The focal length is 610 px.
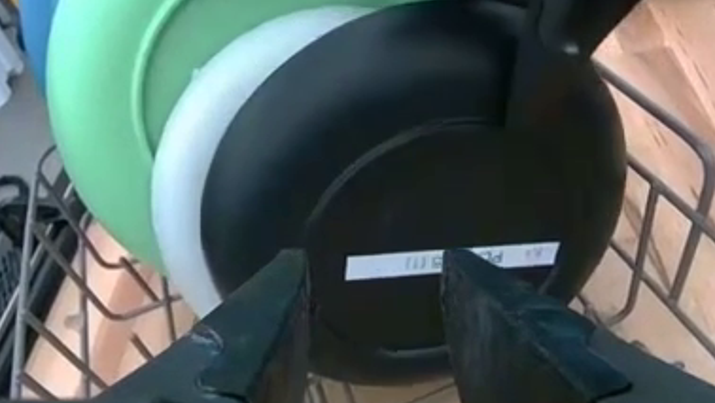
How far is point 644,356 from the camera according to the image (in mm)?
70

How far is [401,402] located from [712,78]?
33.3 cm

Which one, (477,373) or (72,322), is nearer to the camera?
(477,373)

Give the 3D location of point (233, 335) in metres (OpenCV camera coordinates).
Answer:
(-0.014, 0.016, 0.071)

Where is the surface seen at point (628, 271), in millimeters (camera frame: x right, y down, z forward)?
(159, 41, 371)

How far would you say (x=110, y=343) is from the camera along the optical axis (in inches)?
16.60

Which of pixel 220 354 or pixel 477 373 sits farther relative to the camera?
pixel 477 373

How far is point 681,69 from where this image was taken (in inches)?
18.69

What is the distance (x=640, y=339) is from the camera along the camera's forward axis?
1.125 ft

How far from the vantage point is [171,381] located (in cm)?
6.1

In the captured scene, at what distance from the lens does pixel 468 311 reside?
0.306 feet

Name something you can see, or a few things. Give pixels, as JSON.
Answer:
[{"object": "pale mint plate", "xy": [180, 178]}, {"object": "light green plate", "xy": [265, 16]}]

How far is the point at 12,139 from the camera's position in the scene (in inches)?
85.38

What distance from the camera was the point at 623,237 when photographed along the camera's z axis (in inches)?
15.17

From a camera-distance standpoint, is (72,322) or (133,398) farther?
(72,322)

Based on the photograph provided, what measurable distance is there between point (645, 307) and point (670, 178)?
0.332ft

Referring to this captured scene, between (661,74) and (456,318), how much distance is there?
44.9 centimetres

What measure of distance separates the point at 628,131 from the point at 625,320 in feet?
0.51
